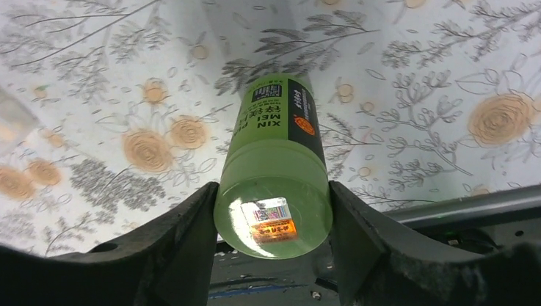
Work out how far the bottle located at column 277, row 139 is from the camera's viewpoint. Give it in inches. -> Maybe 5.4 in.
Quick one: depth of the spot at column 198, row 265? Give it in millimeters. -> It's 111 mm away.
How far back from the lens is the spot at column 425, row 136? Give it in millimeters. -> Roughly 224 mm.
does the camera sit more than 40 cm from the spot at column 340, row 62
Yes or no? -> no
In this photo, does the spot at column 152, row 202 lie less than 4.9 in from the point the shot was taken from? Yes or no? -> no
